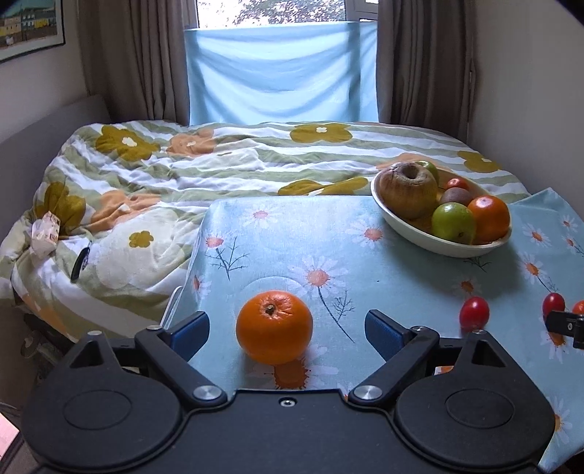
| the orange @ 274,326 est. width | 0.06 m |
| camera-to-flowered quilt @ 182,174 distance | 0.91 m |
| the flowered quilt @ 182,174 to the orange @ 274,326 straight line | 0.88 m |
